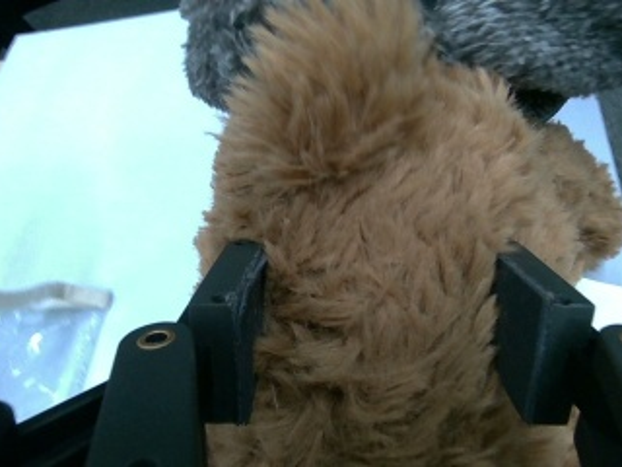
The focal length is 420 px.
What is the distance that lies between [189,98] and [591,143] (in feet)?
0.930

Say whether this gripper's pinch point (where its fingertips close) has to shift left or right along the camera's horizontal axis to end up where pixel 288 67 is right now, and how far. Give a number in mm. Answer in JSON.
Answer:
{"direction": "left", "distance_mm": 20}

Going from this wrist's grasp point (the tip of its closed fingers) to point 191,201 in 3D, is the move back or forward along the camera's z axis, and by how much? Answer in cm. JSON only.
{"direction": "forward", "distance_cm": 18.2}

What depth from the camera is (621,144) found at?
922 millimetres

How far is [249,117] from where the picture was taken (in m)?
0.096

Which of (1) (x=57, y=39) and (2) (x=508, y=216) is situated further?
(1) (x=57, y=39)

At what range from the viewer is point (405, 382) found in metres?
0.086

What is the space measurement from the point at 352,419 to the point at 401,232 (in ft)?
0.150

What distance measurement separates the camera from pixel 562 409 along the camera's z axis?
0.071 m

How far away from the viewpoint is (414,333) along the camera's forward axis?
8.7 cm

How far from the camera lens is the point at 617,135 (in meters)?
0.935

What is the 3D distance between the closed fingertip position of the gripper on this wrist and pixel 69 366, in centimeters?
23.7

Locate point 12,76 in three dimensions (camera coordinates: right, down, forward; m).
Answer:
(-0.281, -0.148, 0.410)

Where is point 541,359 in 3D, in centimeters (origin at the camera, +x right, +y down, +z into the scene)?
(3.9, 2.1, 6.9)

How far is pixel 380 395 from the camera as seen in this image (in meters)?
0.087

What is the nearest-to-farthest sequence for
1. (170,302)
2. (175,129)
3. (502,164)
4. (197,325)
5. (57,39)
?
(197,325) → (502,164) → (170,302) → (175,129) → (57,39)

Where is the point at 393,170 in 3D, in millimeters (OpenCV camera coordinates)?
(22, -17, 110)

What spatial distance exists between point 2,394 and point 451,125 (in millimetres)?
306

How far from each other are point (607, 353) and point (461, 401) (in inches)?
1.32

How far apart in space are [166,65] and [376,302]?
0.334m

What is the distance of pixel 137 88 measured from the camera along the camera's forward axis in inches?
14.04

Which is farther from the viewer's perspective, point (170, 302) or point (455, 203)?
point (170, 302)

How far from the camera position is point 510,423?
8.5cm

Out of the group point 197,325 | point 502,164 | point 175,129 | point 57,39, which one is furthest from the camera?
point 57,39

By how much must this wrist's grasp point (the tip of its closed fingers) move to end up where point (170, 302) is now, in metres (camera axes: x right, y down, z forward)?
(-0.103, 0.035, 0.154)
